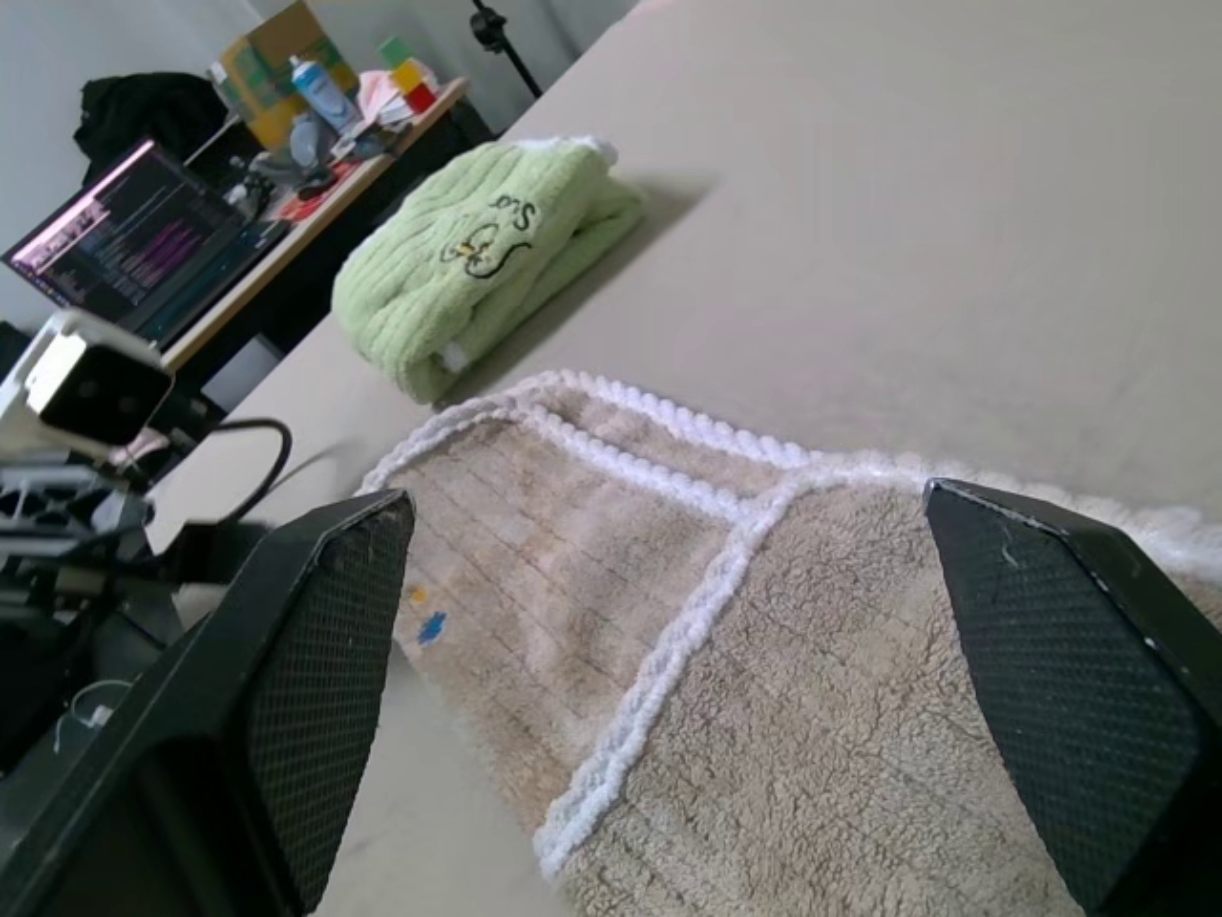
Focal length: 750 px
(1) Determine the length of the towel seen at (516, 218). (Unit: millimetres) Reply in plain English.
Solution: The longest measurement of the towel seen at (516, 218) is around 159 mm.
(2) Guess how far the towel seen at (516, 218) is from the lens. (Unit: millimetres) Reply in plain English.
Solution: The depth at the towel seen at (516, 218) is 360 mm.
